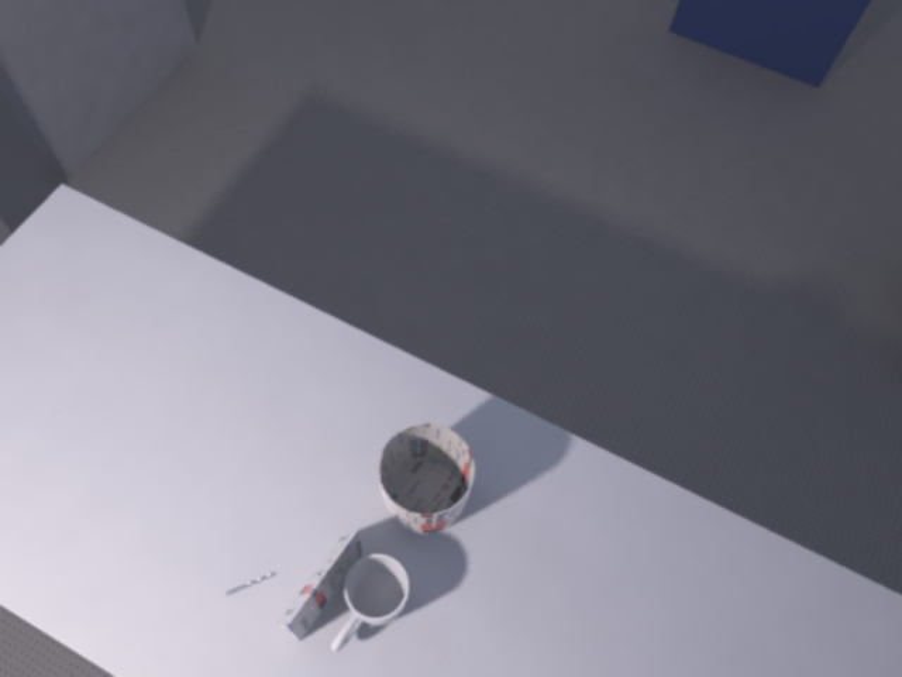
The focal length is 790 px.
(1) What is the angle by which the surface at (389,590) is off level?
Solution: 0 deg
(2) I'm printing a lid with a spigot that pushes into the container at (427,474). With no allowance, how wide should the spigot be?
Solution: 10.5 cm
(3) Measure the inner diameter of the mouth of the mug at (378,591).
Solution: 6.5 cm
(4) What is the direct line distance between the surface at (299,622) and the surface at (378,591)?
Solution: 11.1 cm
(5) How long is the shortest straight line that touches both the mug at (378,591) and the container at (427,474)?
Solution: 4.4 cm
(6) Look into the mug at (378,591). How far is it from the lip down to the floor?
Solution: 6.0 cm
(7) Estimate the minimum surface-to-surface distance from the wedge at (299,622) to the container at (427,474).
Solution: 4.8 cm
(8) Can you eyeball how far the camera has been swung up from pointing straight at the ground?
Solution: 28 deg
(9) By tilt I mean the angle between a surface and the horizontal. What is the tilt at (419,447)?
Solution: 85 deg
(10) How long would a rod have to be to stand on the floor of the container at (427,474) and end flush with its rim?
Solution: 10.6 cm
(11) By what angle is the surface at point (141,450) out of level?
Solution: 0 deg
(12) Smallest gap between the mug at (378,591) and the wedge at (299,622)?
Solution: 1.0 cm
